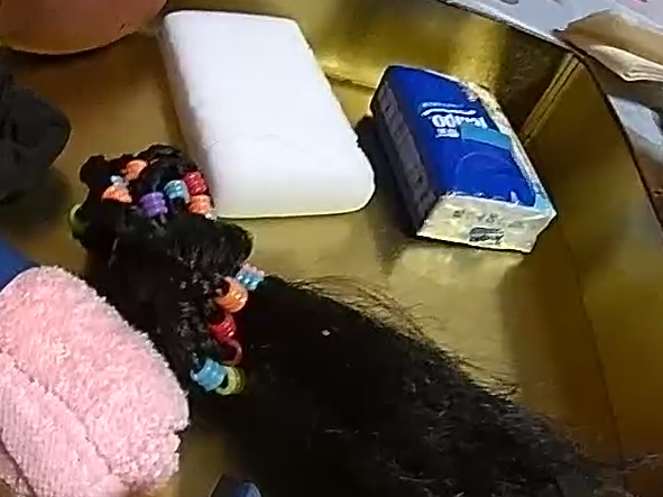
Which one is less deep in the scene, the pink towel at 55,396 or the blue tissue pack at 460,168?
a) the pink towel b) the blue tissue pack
a)
